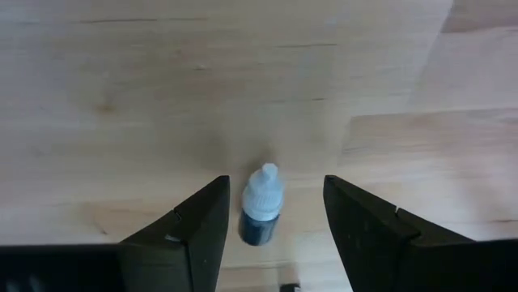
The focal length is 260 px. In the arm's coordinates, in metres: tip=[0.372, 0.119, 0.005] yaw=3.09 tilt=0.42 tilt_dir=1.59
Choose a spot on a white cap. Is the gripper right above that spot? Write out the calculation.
White cap: at (261, 215)
Spot straight below the gripper: (282, 186)
Error right in the image ~ -0.008 m
Error up in the image ~ -0.011 m
Image right, in the arm's axes = (cos(yaw), sin(yaw)) = (cos(3.09), sin(3.09)) = (-0.999, 0.052)
Image up, in the arm's axes = (-sin(yaw), cos(yaw)) = (-0.052, -0.999)
Move = error right * image right + error up * image up = -0.008 * (-0.999, 0.052) + (-0.011) * (-0.052, -0.999) = (0.009, 0.011) m
New position = tip + move = (0.372, 0.119) + (0.009, 0.011) = (0.381, 0.130) m
Length of the move = sqrt(0.009**2 + 0.011**2) = 0.014 m
Lined up (within 0.02 m)? 0.014 < 0.02, so yes
